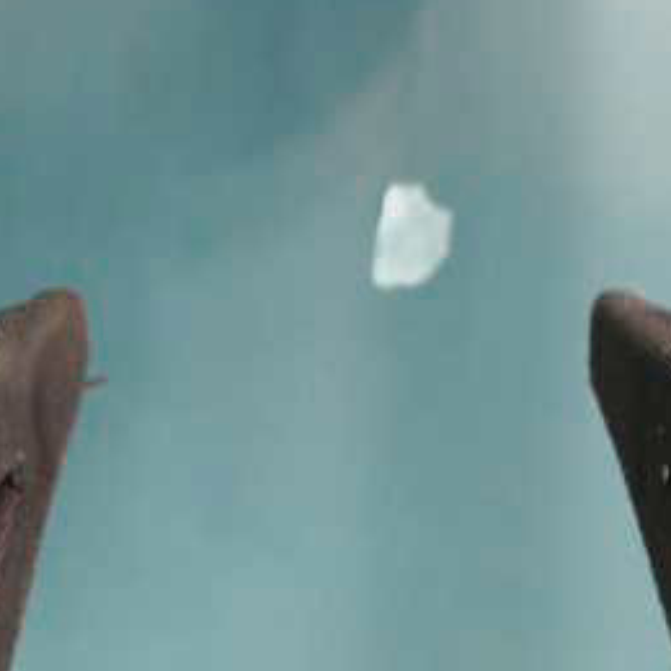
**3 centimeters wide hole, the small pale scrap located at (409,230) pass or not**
Yep

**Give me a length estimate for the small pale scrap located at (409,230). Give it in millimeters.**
18 millimeters

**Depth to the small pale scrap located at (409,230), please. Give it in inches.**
10.8 inches

